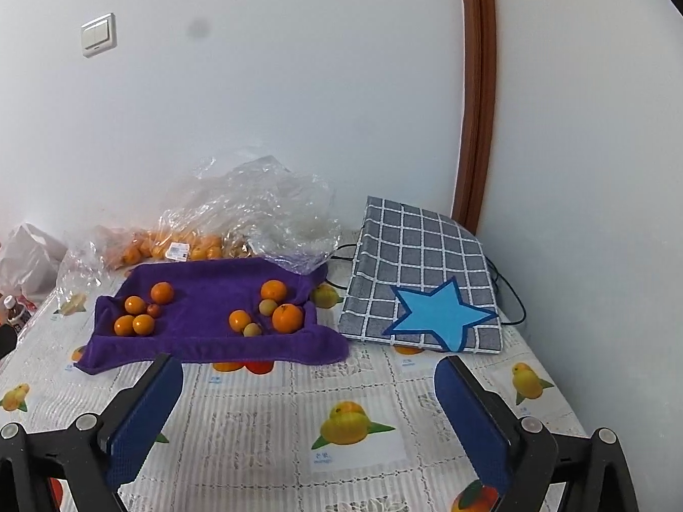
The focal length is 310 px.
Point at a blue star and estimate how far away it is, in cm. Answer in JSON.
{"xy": [439, 312], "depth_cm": 42.3}
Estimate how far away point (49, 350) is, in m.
0.380
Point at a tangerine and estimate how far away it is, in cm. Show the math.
Position in the image: (287, 318)
Edges: (271, 318), (303, 318)
Span in pixels = 303 − 271 = 32 px
Physical span ≈ 4.2 cm
Distance from the camera = focal length × physical span ÷ span in pixels = 310 × 4.2 ÷ 32 = 40.7 cm
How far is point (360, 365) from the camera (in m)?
0.376
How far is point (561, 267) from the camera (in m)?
0.386
